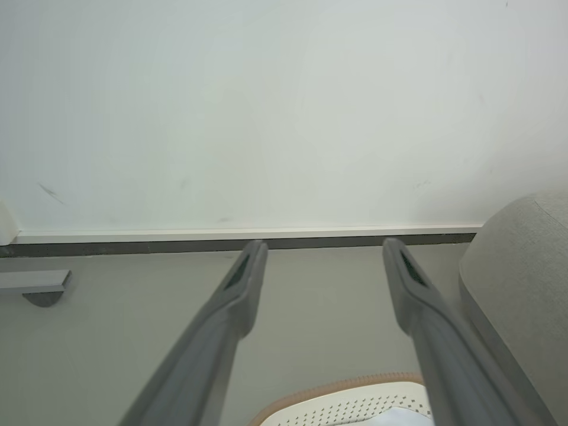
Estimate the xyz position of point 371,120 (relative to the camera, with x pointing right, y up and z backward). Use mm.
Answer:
(188, 199, -610)

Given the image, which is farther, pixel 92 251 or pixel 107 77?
pixel 92 251

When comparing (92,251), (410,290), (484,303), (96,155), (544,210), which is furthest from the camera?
(92,251)

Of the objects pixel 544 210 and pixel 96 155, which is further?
pixel 96 155

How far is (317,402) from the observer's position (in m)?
0.38

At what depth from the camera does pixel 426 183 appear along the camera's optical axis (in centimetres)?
71.9

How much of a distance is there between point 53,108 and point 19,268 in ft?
1.28

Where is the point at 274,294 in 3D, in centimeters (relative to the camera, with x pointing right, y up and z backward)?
(-2.1, -19.1, -67.9)

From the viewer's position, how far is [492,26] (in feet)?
1.69

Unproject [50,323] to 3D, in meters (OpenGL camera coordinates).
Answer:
(-0.460, -0.219, -0.601)

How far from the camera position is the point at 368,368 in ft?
1.75

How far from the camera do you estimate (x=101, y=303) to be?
2.109ft

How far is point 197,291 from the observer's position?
0.68 meters

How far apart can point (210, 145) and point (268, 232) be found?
0.840 ft

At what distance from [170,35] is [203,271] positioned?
0.49 meters

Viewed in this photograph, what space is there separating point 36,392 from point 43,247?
0.34 metres

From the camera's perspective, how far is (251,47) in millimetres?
522

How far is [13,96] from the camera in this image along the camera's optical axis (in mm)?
542

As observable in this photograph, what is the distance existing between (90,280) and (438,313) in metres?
0.79

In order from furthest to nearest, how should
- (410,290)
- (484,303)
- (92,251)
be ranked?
(92,251), (484,303), (410,290)

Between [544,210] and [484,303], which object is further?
[484,303]

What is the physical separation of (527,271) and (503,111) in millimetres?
395

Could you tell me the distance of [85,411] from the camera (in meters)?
0.47
